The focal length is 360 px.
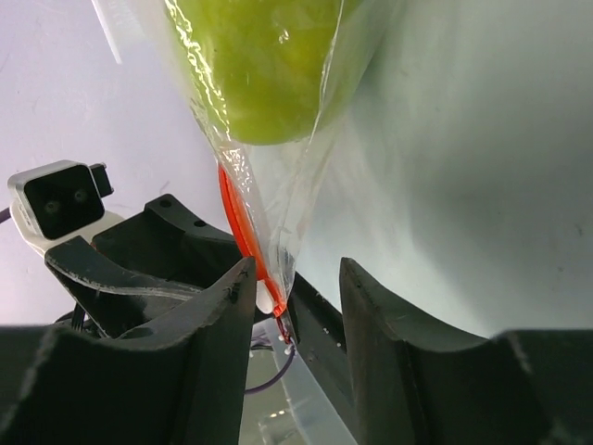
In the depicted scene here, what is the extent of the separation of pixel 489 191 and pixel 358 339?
0.219 feet

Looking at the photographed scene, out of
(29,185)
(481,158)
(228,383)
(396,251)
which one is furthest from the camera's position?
(29,185)

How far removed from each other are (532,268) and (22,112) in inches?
30.84

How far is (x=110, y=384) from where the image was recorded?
0.136ft

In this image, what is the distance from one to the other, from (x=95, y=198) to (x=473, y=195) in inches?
9.20

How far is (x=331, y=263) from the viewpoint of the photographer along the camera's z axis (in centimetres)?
27.9

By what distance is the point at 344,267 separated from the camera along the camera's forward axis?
0.132m

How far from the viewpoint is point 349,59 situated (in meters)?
0.124

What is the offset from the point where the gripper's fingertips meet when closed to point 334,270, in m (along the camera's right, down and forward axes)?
(0.028, 0.020, 0.127)

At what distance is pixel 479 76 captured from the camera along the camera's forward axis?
0.107 meters

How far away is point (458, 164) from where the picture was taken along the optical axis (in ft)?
0.416

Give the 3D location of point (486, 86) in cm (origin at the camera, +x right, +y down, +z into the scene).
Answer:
(5.6, -4.0, 10.6)

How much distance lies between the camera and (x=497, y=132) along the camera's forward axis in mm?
108

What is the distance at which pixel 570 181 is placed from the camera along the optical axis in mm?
93

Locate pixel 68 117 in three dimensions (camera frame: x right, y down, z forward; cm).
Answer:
(-42.0, -19.2, 64.7)

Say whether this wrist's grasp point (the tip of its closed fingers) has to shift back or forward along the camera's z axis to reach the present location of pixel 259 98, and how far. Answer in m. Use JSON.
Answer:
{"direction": "back", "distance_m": 0.029}

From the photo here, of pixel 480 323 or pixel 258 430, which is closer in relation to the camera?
pixel 480 323

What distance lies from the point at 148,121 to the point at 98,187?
50.4 centimetres

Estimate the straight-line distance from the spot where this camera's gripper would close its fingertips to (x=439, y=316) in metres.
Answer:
0.077

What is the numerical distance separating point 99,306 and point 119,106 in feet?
1.933

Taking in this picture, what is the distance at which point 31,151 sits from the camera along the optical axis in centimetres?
63.6

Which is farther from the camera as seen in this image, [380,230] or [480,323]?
[380,230]

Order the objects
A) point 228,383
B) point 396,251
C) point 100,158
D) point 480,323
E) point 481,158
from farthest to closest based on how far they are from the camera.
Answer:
point 100,158 > point 396,251 > point 480,323 > point 481,158 > point 228,383

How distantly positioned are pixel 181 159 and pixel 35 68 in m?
0.283

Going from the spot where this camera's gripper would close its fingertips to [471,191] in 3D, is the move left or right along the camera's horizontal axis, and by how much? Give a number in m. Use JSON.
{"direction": "right", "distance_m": 0.062}

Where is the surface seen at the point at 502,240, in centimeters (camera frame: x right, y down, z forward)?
(6.9, 0.6, 12.0)
